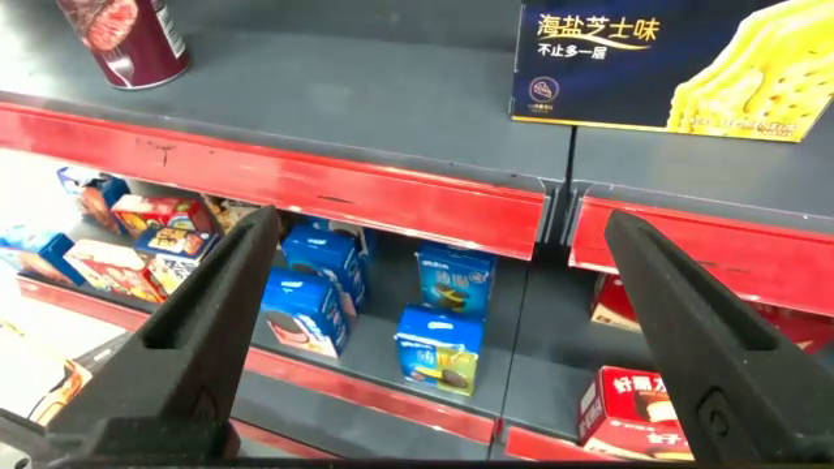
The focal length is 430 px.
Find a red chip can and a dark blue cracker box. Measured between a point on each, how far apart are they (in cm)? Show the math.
Red chip can: pixel (125, 31), depth ≈ 30.5 cm
Dark blue cracker box: pixel (438, 338), depth ≈ 48.7 cm
Offset in the image plane ≈ 35.0 cm
Depth offset = 48.7 − 30.5 = 18.2 cm
Distance = √(offset in the image plane² + depth offset²) = √(35.0² + 18.2²) = 39.4 cm
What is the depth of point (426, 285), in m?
0.600
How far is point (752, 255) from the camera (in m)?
0.221
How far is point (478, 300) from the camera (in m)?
0.589
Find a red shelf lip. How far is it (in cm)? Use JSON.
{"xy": [421, 411], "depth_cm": 58.4}
